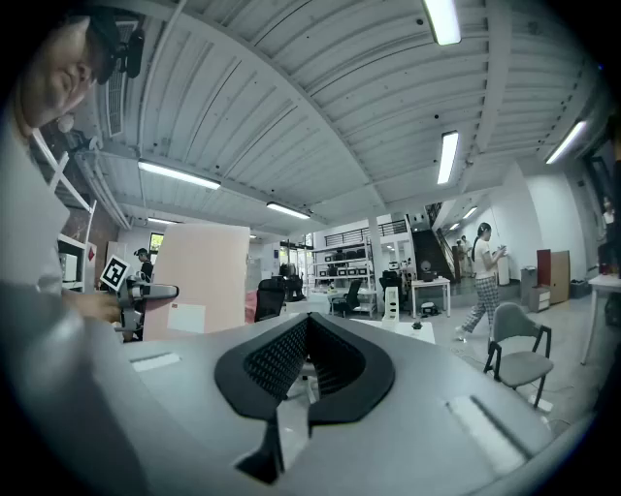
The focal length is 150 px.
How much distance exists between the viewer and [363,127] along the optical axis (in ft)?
4.933

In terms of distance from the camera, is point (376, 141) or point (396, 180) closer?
point (376, 141)

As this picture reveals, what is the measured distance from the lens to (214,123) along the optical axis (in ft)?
4.142

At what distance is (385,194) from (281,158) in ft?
8.467

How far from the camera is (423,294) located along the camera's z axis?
3.251 meters

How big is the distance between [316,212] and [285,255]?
1.935 m

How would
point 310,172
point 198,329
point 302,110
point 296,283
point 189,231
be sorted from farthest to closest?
point 296,283
point 310,172
point 302,110
point 189,231
point 198,329

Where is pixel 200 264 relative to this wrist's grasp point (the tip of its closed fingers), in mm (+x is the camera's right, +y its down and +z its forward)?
(-252, -3, 190)

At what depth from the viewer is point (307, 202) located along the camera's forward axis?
11.851ft

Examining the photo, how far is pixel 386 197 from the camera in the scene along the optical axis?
11.173 feet

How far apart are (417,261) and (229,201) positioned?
6.560 meters

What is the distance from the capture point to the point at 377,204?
3882 mm

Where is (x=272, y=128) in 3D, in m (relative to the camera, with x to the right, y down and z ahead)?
(-0.471, -1.414, 1.493)

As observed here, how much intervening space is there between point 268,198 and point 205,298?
10.071ft

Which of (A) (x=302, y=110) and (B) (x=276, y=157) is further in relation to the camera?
(B) (x=276, y=157)

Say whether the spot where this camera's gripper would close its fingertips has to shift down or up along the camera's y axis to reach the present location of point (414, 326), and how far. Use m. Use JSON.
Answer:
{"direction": "down", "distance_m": 0.494}

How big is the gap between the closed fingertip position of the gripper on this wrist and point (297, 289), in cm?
442.1

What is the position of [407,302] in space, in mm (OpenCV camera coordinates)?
(2410, 1480, 3151)

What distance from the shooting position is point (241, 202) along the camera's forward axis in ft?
10.859

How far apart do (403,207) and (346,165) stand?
226.6 cm

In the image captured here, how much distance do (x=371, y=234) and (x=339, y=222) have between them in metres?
1.136

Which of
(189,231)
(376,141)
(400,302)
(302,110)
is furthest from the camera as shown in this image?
(400,302)

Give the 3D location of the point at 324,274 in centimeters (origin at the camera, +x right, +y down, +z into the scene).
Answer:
(40.8, 91.3, 426.6)

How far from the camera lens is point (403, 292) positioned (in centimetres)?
290.0

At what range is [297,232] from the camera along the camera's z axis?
4878mm

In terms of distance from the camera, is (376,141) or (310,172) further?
(310,172)

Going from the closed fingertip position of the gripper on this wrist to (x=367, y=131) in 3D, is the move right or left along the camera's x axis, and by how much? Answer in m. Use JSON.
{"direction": "right", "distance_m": 0.738}
